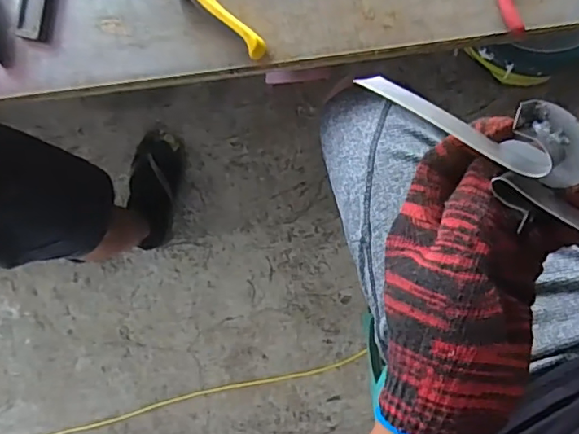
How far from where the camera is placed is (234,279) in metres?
1.336

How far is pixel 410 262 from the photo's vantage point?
0.872ft

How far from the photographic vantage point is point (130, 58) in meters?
0.552

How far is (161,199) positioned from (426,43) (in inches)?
38.21

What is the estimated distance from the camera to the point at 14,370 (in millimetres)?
1507

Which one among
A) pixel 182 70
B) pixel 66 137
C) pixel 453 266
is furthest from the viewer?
pixel 66 137

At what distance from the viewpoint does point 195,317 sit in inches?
53.46

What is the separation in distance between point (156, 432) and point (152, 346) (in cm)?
21.0

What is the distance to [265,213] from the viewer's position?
1307mm

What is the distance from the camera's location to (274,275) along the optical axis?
131.1 cm

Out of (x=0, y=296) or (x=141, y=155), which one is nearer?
(x=141, y=155)

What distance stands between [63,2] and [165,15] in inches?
4.06

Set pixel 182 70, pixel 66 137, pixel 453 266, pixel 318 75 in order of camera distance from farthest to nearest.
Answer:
pixel 66 137, pixel 318 75, pixel 182 70, pixel 453 266

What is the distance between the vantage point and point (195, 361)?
1.364 metres

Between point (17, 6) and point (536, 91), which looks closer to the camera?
point (17, 6)

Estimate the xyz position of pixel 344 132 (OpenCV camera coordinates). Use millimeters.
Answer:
(52, -79, 526)

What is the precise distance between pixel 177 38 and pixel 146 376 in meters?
1.062

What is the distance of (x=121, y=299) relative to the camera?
1418mm

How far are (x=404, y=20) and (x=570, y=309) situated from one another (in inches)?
11.08

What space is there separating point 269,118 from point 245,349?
0.540 m

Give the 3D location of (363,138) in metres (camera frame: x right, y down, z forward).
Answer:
(0.069, -0.072, 0.509)

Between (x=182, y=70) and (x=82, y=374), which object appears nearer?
(x=182, y=70)

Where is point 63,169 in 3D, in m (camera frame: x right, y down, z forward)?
(-0.314, -0.066, 0.847)
